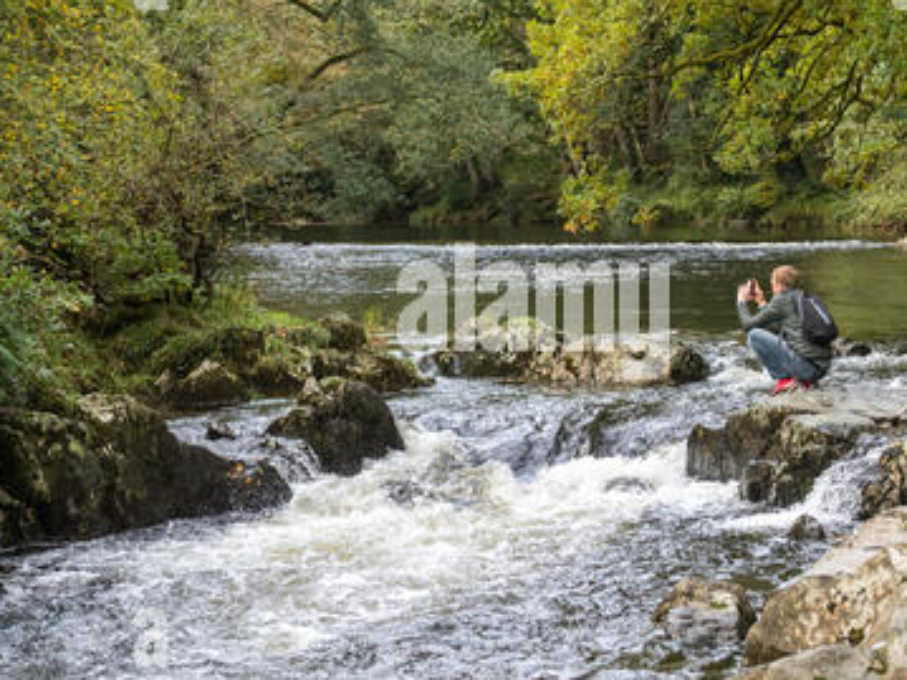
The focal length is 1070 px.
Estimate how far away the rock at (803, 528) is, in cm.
906.6
